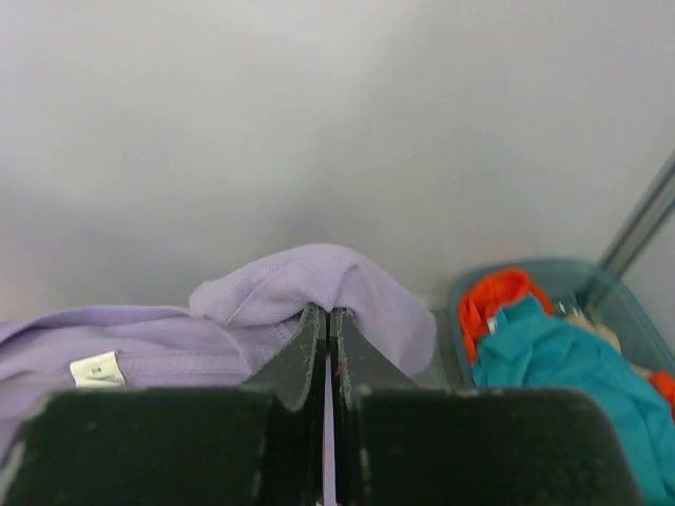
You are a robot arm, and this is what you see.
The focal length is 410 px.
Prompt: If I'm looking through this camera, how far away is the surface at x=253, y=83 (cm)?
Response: ~37.0 cm

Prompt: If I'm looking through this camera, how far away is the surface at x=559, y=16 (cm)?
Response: ~33.7 cm

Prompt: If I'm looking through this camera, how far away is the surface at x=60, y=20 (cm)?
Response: ~32.0 cm

